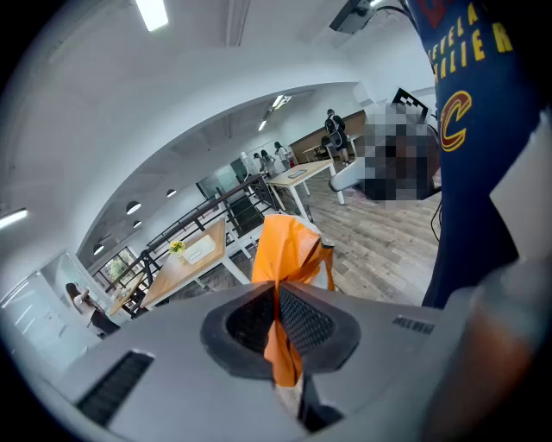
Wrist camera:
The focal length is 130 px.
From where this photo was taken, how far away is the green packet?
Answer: No green packet in view, so I can't say.
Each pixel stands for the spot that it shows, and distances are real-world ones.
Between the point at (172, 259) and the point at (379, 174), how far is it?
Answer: 187.7 centimetres
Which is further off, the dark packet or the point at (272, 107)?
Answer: The camera can't see the dark packet from here.
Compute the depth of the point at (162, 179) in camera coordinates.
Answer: 527.6 centimetres
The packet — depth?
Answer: 11.4 centimetres
